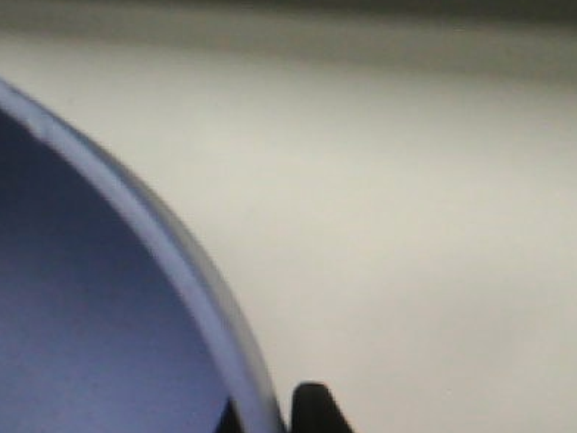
- What's the depth to the spot at (467, 380) (cm)? Tell me briefly.
- Approximately 32.5 centimeters.
- Estimate the distance between the camera and the spot at (302, 342). Answer in cm. Tell me briefly.
- 35.7 centimeters from the camera.
- Please determine whether the spot at (19, 276) is closer to the camera than the spot at (222, 226). Yes or no?
- yes
- How far is the spot at (94, 22) located from the spot at (234, 195) (cm)? Tell me briefly.
- Roughly 11.2 centimeters.
